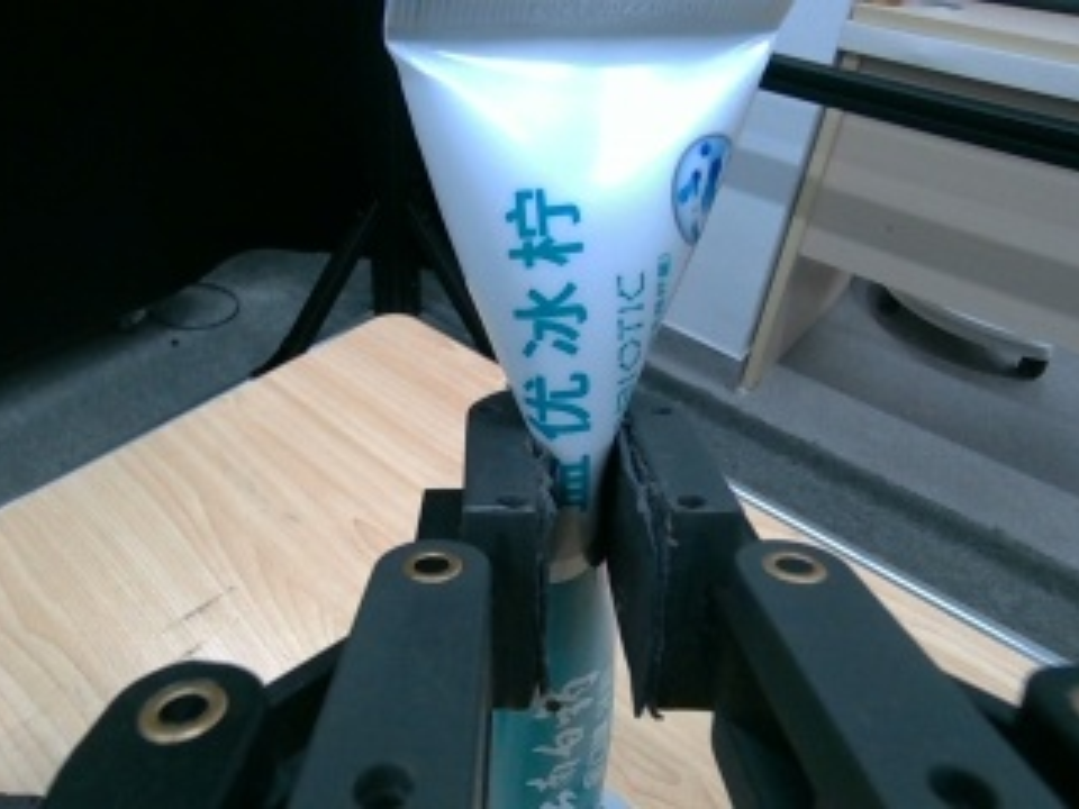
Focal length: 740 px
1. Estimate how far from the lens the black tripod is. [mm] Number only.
1467
